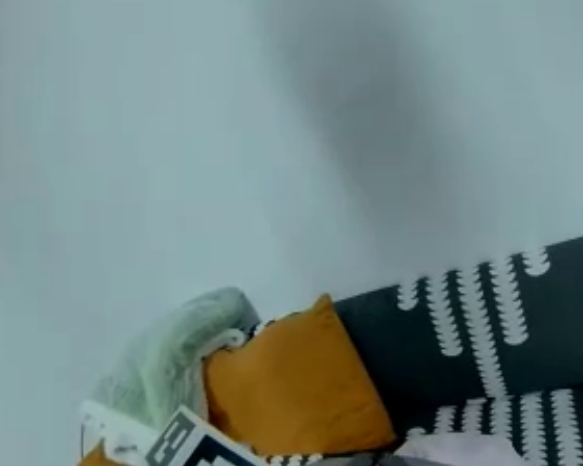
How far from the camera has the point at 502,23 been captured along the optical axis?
375 mm

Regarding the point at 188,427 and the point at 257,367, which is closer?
the point at 188,427

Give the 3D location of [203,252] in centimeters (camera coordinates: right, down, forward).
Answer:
(-23.8, 4.9, 86.4)

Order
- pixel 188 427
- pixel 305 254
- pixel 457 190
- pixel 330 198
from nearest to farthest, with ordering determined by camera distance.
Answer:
pixel 188 427 < pixel 457 190 < pixel 330 198 < pixel 305 254

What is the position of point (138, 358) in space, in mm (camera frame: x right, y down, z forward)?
(-389, 290, 730)

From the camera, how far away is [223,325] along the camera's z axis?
2.689ft

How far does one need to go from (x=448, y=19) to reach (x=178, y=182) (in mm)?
669

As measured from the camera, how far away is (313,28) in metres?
0.52

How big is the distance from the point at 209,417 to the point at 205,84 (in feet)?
2.54

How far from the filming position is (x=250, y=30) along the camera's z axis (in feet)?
1.87

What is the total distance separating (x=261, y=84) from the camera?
0.61m

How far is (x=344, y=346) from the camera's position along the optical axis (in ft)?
2.09

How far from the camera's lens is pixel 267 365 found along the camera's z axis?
0.66 metres

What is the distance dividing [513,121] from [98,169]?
1056 mm

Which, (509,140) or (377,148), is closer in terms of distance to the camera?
(509,140)

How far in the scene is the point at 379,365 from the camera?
64.6 cm

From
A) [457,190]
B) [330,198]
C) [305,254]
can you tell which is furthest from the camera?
[305,254]

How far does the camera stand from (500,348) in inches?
19.09

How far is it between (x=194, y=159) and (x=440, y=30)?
0.56 m

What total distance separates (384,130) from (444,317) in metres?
0.37

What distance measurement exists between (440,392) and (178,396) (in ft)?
1.98

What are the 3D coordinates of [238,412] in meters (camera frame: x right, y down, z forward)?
(-0.149, 0.434, 0.709)

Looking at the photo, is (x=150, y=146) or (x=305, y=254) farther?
(x=150, y=146)
